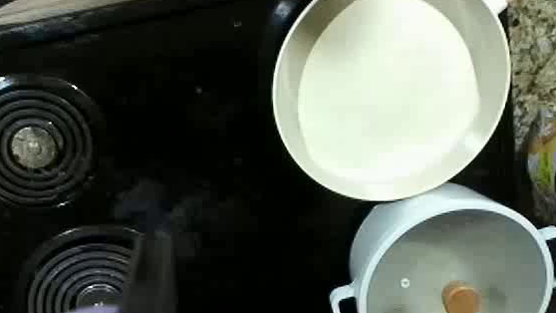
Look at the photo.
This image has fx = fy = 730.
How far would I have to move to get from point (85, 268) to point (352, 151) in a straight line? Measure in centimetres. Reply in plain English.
Around 38.5cm, point to point.
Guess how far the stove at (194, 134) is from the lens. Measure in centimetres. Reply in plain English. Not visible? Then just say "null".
About 90.9cm from the camera.
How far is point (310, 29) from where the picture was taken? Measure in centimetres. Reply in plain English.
Around 92.0cm.
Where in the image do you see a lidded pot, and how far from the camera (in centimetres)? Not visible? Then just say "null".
(444, 282), 101.7cm
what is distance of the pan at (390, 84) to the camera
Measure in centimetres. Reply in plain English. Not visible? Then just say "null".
Roughly 96.8cm.
